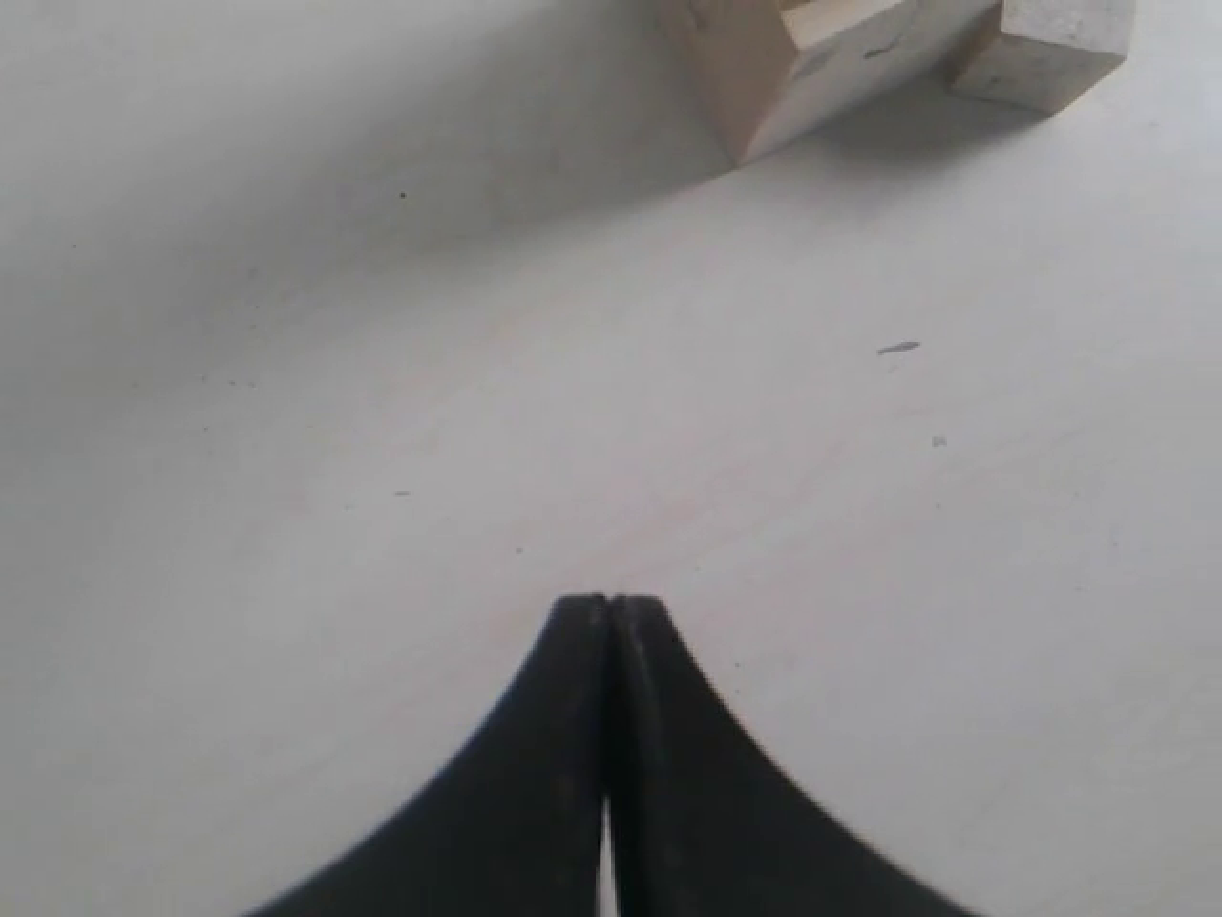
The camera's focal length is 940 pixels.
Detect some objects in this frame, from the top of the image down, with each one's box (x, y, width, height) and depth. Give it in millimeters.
1. wooden block: [951, 0, 185, 113], 280 mm
2. wooden block: [659, 0, 338, 162], 247 mm

